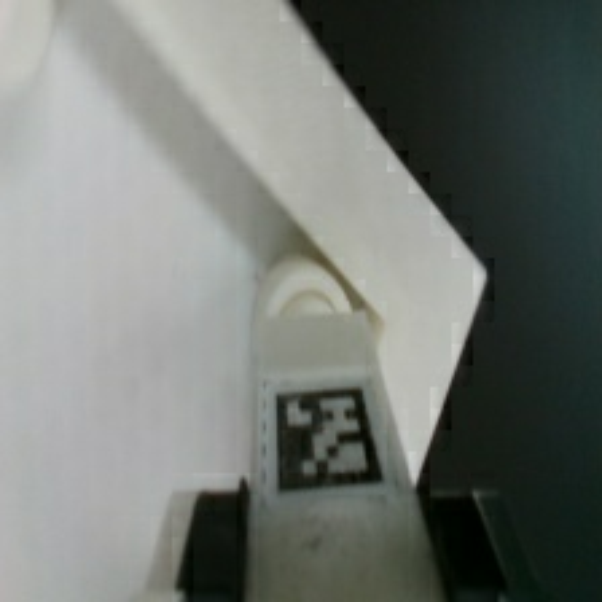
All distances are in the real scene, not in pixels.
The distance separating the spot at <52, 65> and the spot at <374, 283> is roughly 11cm.
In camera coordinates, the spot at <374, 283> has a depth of 14cm.
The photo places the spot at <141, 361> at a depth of 15cm.
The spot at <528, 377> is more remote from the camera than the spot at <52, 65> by 5cm.
